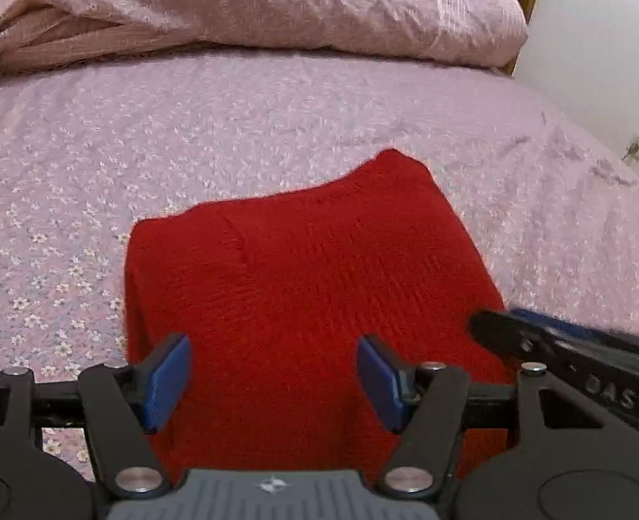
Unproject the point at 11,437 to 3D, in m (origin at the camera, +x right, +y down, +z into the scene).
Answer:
(-0.052, 0.031, 0.060)

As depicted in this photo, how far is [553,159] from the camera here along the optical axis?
1.910 ft

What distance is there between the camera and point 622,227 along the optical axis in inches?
19.49

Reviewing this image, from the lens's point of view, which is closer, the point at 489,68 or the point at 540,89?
the point at 489,68

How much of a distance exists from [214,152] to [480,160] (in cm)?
32.5

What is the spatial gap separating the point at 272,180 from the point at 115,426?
14.81 inches

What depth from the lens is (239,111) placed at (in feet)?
1.737

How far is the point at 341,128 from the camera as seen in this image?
1.774 ft

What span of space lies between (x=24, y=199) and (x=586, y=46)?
2116 mm

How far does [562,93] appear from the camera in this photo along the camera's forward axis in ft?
5.850

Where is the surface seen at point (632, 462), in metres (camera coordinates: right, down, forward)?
(0.054, 0.034, 0.058)

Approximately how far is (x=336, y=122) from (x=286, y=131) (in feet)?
0.244

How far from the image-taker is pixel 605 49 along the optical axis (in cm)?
151.1

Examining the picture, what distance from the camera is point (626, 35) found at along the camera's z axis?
1.399 metres

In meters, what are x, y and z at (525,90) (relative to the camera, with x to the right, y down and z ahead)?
(0.454, -0.357, 0.866)

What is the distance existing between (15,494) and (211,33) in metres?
0.716

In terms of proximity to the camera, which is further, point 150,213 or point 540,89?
point 540,89

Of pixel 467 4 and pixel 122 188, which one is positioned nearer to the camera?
pixel 122 188

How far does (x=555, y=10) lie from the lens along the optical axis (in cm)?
170.3

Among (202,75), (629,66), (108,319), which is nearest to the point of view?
(108,319)

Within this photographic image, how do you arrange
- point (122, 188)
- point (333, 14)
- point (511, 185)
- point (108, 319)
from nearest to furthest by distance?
point (108, 319)
point (122, 188)
point (511, 185)
point (333, 14)

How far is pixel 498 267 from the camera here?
15.35 inches

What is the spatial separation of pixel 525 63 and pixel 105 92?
2.084 m
